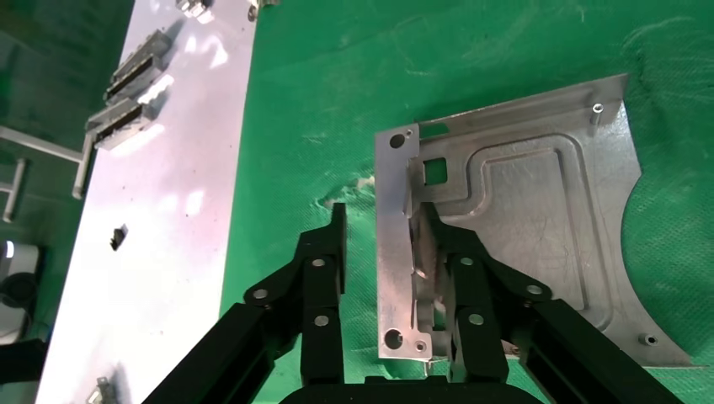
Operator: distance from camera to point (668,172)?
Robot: Approx. 6.2 inches.
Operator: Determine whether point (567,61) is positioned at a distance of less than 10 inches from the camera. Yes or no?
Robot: Yes.
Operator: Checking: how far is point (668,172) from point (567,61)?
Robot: Approx. 2.9 inches.
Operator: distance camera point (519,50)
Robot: Approx. 8.0 inches.
